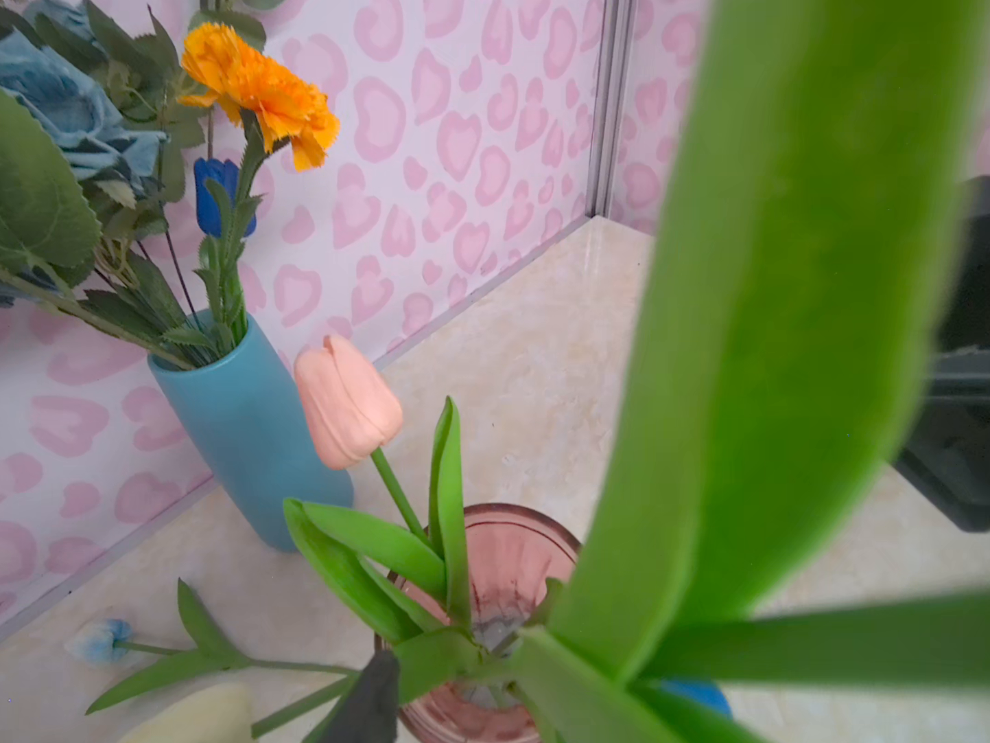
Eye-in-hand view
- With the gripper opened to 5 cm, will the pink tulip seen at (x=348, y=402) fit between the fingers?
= yes
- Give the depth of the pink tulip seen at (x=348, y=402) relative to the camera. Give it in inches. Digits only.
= 6.4
